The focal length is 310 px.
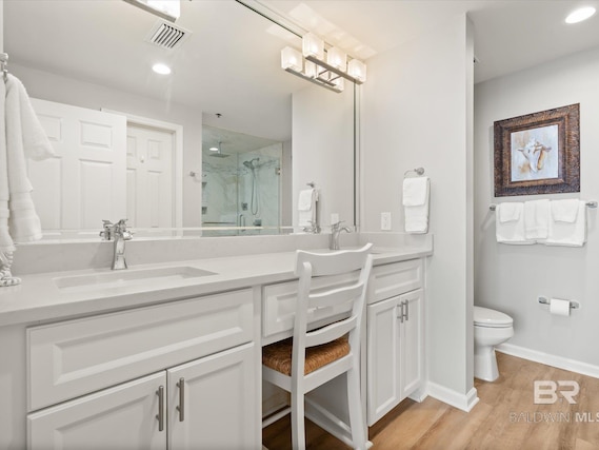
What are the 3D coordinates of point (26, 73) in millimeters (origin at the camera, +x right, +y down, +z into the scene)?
(-1000, -556, 1162)

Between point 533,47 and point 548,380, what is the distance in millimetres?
2315

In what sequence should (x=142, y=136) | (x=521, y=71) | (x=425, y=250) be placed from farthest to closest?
(x=521, y=71) > (x=425, y=250) > (x=142, y=136)

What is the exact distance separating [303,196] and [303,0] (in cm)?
112

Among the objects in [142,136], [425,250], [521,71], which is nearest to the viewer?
[142,136]

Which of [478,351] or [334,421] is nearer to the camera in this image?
[334,421]

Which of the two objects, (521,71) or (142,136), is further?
(521,71)

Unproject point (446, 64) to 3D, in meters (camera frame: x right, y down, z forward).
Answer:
(0.91, -0.99, 1.94)

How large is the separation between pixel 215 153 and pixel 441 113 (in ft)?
4.62

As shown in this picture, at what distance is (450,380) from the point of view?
1.91m

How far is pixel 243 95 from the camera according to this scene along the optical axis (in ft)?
6.03

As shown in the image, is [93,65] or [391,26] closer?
[93,65]

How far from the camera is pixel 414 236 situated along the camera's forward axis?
209cm

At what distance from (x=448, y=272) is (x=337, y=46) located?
170cm

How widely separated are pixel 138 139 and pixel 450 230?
70.0 inches

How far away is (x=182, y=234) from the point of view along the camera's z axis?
1.52 metres

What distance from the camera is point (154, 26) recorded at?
4.69 ft

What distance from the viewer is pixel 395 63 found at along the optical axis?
2227mm

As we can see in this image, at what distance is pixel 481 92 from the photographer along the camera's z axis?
2.74 m

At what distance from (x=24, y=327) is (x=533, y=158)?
3088 millimetres

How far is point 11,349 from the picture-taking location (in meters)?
0.68

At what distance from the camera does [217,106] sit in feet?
5.51

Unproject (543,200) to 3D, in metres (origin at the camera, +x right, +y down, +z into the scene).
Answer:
(1.82, -0.18, 2.32)
